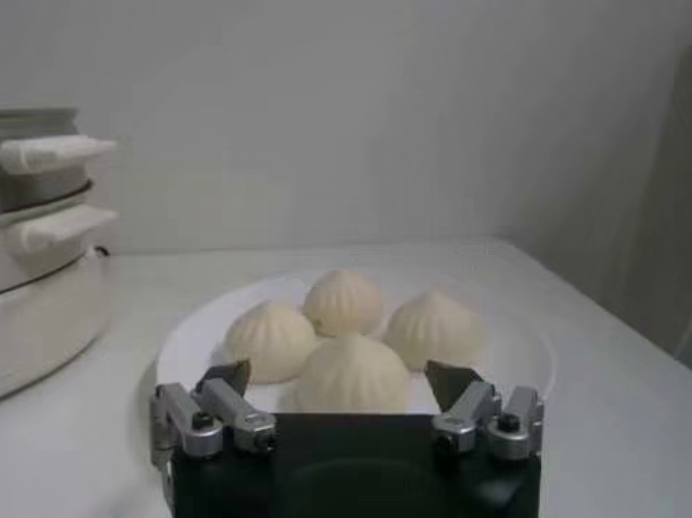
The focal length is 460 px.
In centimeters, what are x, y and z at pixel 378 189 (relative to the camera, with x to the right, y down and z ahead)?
(4.7, -10.4, 69.4)

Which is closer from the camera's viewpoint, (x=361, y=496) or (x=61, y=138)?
(x=361, y=496)

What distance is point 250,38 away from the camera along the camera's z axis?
608 millimetres

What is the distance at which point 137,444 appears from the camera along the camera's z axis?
31.5 cm

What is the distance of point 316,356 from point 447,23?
0.509 m

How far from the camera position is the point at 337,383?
0.967 feet

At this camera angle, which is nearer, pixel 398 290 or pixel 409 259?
pixel 398 290

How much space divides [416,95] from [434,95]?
0.026 m

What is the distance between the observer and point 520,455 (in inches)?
5.73

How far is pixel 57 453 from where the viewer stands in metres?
0.305

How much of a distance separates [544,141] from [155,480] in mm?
653

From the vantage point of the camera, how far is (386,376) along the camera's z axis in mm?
298

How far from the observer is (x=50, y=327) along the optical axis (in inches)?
14.52

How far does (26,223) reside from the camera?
332mm

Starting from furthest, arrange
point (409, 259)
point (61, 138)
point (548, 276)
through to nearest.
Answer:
1. point (409, 259)
2. point (548, 276)
3. point (61, 138)

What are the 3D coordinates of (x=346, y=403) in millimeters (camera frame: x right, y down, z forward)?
(0, 90, 289)

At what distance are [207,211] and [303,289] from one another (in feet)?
0.843

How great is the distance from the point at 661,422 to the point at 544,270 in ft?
0.961

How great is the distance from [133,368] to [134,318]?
107 mm

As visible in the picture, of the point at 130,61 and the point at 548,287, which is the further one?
the point at 130,61

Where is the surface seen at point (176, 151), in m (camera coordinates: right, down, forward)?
(-0.244, -0.155, 0.652)

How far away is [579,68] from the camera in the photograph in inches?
25.72

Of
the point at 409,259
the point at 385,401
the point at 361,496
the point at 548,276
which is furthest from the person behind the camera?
the point at 409,259
